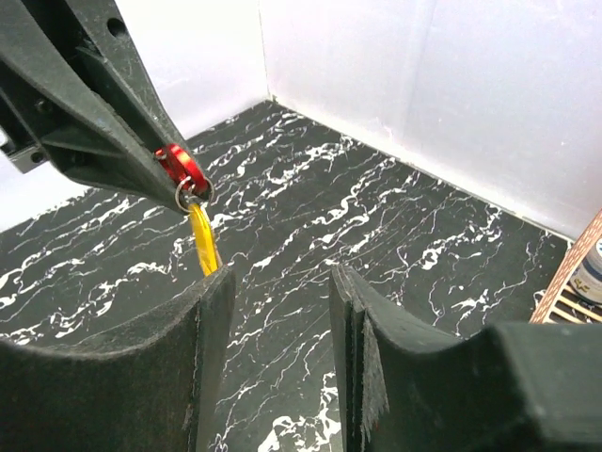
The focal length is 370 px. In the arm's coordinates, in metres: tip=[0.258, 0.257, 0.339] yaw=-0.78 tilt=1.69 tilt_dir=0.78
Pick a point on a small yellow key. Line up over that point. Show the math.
Small yellow key: at (210, 259)
Going straight down, the gripper lands: below the image
Error right in the image ~ -0.037 m
Error up in the image ~ 0.026 m
Image right, in the arm's axes = (cos(yaw), sin(yaw)) = (cos(-0.78), sin(-0.78)) = (0.711, -0.703)
Image up, in the arm's axes = (-sin(yaw), cos(yaw)) = (0.703, 0.711)
Move = error right * image right + error up * image up = -0.037 * (0.711, -0.703) + 0.026 * (0.703, 0.711) = (-0.008, 0.044) m
Target = tip + move = (0.258, 0.257) + (-0.008, 0.044) = (0.250, 0.301) m
Distance to move = sqrt((-0.008)**2 + 0.044**2) = 0.045 m
Lined up before moving (within 0.02 m)? 0.045 >= 0.02, so no
